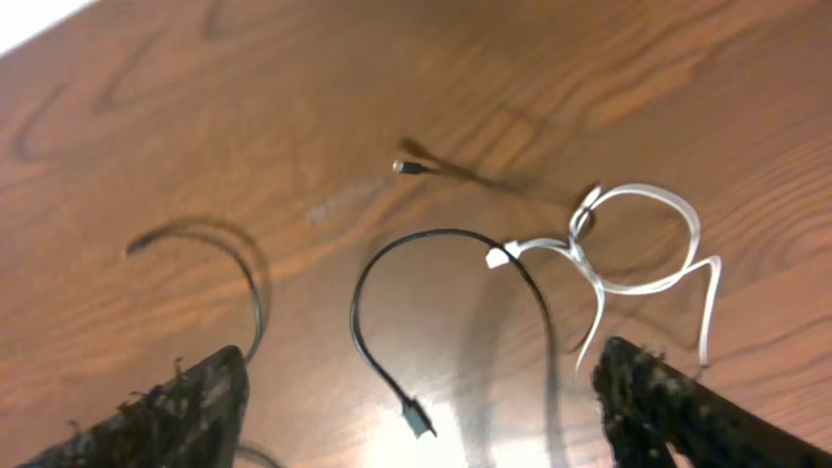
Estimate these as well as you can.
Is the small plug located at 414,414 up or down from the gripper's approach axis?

down

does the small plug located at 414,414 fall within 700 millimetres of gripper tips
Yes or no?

yes

